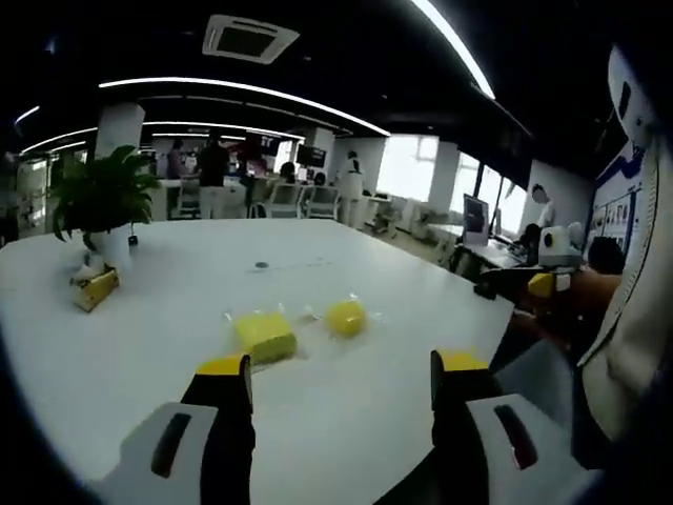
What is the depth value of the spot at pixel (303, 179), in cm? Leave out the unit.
387.3

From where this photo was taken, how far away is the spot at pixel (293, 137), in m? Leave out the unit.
6.052

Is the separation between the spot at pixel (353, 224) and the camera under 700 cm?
yes

